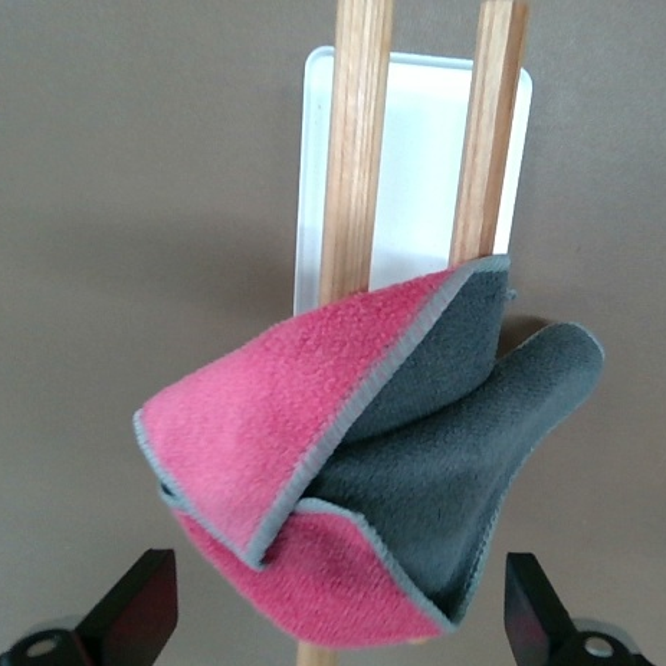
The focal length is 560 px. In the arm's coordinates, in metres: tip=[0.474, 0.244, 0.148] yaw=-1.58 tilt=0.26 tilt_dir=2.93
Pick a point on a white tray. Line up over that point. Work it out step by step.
White tray: at (426, 87)
Where the gripper would land: (345, 549)
Gap right in the image: about 0.030 m
Gap up in the image: about 0.143 m
Image right, in the arm's axes = (cos(yaw), sin(yaw)) = (cos(-1.58), sin(-1.58)) = (-0.009, -1.000)
Image up, in the arm's axes = (-sin(yaw), cos(yaw)) = (1.000, -0.009)
Move = gap right * image right + gap up * image up = 0.030 * (-0.009, -1.000) + 0.143 * (1.000, -0.009) = (0.143, -0.031) m
Target = tip + move = (0.474, 0.244) + (0.143, -0.031) = (0.617, 0.213) m
Length of the move = sqrt(0.143^2 + (-0.031)^2) = 0.146 m
Lined up before moving (within 0.02 m)? 0.146 >= 0.02, so no
